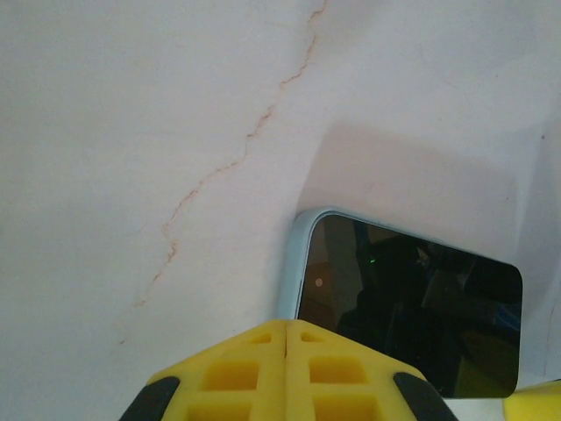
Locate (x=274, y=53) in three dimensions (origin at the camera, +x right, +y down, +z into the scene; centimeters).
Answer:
(-0.3, -6.4, 14.1)

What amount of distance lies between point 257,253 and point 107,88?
0.076 m

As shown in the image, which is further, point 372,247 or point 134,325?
point 372,247

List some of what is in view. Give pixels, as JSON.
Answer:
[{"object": "light-blue-rimmed phone", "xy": [403, 307]}]

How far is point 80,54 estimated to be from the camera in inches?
4.14

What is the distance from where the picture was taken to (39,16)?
100 mm

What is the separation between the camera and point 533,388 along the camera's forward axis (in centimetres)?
18.6

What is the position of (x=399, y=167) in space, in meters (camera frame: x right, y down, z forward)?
(0.060, -0.021, 0.174)

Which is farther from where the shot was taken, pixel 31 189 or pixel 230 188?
pixel 230 188

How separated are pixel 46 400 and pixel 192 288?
50 mm

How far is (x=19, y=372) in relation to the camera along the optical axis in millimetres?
93

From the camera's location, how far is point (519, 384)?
0.218 m

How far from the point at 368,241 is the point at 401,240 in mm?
16

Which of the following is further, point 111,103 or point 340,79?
point 340,79

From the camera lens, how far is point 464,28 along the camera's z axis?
0.212m

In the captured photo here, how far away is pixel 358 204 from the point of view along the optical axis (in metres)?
0.159

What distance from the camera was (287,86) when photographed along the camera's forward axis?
14.3cm

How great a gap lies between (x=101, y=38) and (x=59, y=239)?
64 mm
